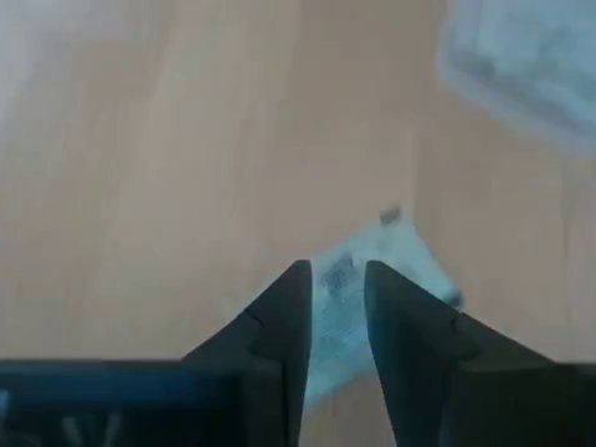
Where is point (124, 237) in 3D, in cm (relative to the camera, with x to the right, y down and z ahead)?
(-5.4, 0.4, 12.5)

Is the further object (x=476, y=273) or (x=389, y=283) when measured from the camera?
(x=476, y=273)

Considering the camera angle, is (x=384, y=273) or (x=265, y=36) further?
(x=265, y=36)

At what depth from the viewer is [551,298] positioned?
0.12 m

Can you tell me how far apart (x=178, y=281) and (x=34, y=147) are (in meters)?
0.07

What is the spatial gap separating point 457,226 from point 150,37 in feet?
0.42

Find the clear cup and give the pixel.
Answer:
[580,56]

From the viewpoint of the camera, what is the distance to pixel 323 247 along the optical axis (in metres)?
0.12

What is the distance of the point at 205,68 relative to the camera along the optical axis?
0.476 feet

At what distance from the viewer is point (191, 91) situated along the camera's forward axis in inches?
5.59

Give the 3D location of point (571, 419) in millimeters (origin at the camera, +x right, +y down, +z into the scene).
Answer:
(26, 18, 37)

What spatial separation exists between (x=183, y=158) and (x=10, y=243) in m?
0.06

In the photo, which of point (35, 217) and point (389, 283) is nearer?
point (389, 283)

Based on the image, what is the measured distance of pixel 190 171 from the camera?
132mm

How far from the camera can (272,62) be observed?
14.5 cm

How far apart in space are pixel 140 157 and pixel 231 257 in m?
0.05

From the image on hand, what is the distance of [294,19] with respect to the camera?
15.2cm

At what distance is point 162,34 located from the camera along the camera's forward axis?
0.493 ft

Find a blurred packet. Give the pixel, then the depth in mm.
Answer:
[339, 318], 115 mm
